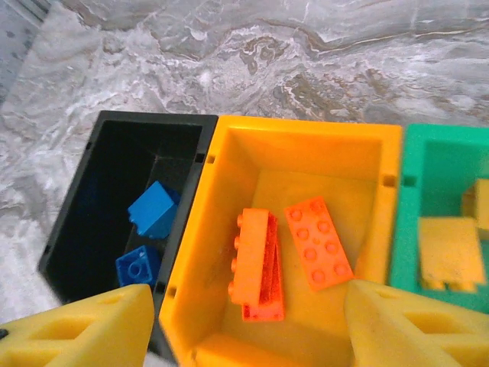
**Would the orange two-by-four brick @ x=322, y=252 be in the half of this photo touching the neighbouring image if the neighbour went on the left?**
no

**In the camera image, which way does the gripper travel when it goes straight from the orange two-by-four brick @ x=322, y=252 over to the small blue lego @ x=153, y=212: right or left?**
left

